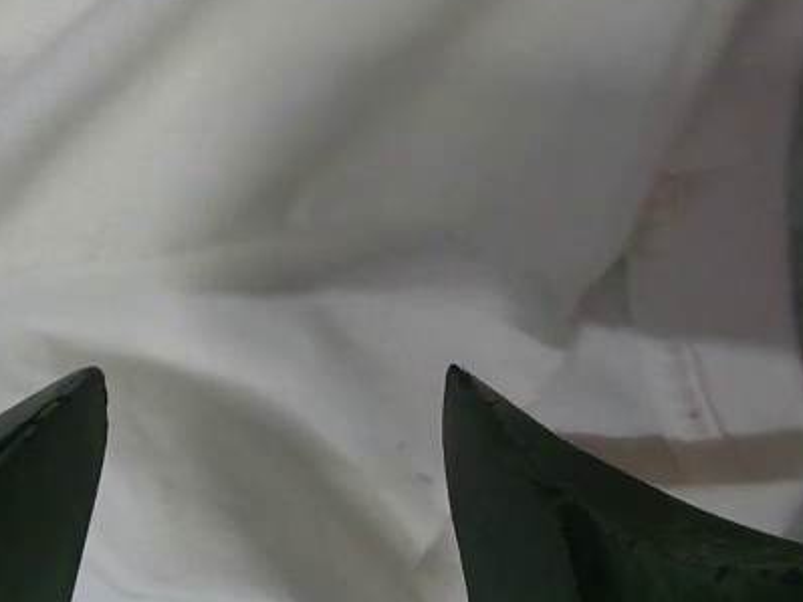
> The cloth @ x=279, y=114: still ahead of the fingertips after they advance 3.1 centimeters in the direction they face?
Yep.
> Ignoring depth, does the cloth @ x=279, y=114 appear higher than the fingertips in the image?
Yep.
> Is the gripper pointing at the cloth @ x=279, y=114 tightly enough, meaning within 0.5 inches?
Nope.
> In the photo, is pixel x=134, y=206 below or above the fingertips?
Above.
